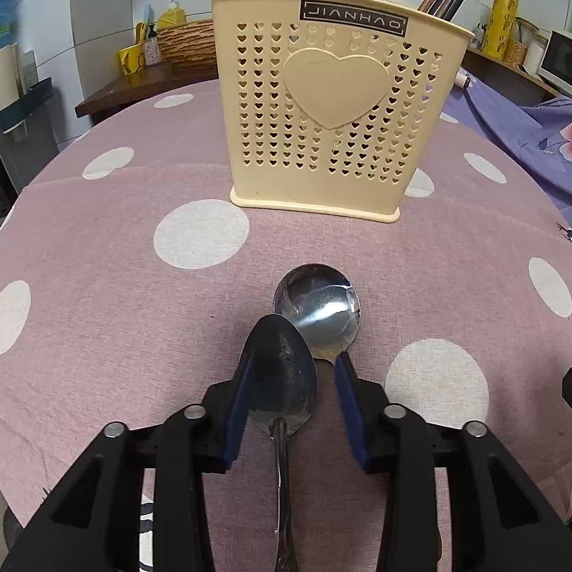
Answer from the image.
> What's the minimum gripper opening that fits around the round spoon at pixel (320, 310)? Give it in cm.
4.9
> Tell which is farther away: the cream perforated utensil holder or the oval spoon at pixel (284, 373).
cream perforated utensil holder
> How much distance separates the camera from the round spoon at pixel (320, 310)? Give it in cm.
13.3
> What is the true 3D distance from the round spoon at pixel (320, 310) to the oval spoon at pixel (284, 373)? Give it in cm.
3.6
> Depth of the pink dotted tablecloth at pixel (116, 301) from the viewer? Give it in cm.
14.9
